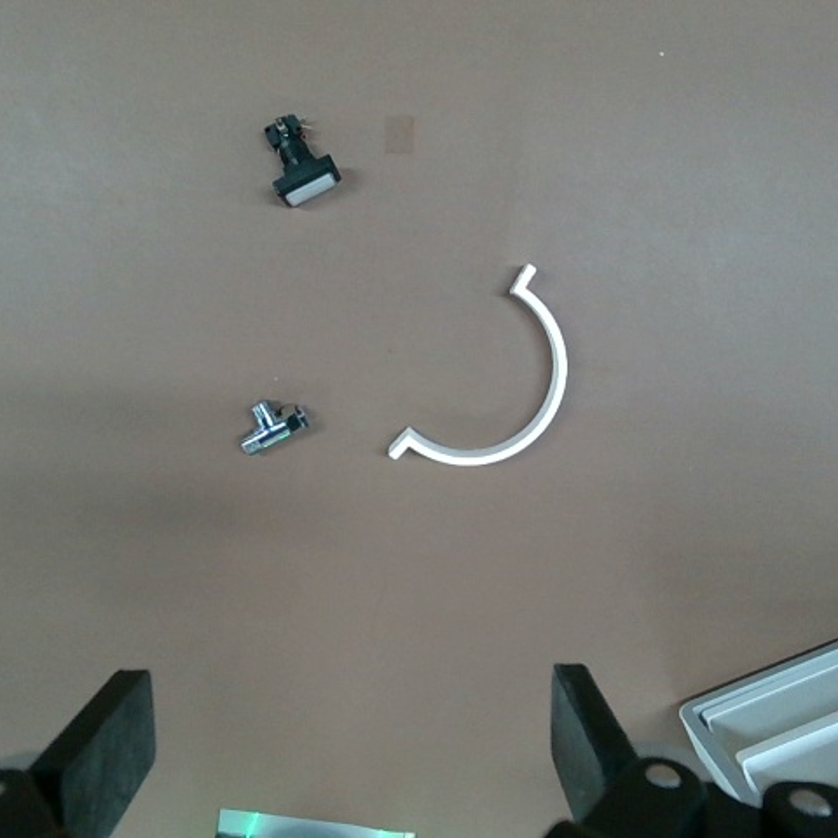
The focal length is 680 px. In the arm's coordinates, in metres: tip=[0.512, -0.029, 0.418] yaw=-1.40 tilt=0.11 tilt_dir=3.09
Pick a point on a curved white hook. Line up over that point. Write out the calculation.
Curved white hook: at (411, 437)
Going straight down, the gripper lands at: (397, 403)
Gap right in the image ≈ 0.011 m
Gap up in the image ≈ -0.026 m
Image right, in the arm's axes = (cos(yaw), sin(yaw)) = (cos(-1.40), sin(-1.40)) = (0.170, -0.985)
Image up, in the arm's axes = (-sin(yaw), cos(yaw)) = (0.985, 0.170)
Move = gap right * image right + gap up * image up = 0.011 * (0.170, -0.985) + (-0.026) * (0.985, 0.170) = (-0.024, -0.015) m
Goal = tip + move = (0.512, -0.029) + (-0.024, -0.015) = (0.488, -0.044) m
Length of the move = sqrt((-0.024)^2 + (-0.015)^2) = 0.028 m
Lined up before the move (within 0.02 m)? 0.028 >= 0.02, so no
